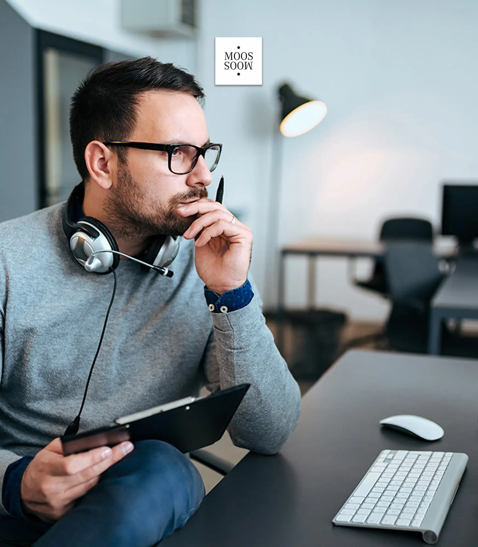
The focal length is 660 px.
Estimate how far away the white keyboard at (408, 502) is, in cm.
82.0
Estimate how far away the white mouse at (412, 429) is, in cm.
104.2
